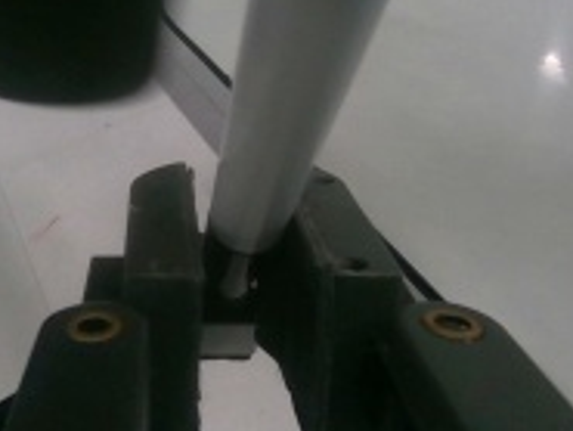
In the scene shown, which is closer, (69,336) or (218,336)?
(69,336)

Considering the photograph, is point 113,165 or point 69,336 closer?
point 69,336

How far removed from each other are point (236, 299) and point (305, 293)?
18 mm

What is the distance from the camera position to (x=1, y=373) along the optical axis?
195mm

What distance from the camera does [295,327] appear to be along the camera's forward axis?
0.286 ft

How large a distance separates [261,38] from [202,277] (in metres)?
0.030

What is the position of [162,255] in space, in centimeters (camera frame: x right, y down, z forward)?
(-1.5, 0.5, 8.0)

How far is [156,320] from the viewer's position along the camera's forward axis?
0.077 meters

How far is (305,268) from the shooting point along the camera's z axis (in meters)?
0.083

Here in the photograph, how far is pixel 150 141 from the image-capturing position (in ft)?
0.863

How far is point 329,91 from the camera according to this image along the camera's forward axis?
2.55 inches

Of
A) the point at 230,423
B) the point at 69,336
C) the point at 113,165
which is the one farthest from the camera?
the point at 113,165

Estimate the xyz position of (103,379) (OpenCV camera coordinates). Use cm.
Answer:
(-1.7, 1.5, 6.2)

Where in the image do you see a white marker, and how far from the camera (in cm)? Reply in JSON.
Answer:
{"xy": [323, 13], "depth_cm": 5.6}

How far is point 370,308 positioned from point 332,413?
13 millimetres

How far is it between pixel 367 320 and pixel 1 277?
177 millimetres

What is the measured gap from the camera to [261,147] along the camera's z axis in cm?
7.3

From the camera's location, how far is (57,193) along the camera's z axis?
0.807ft
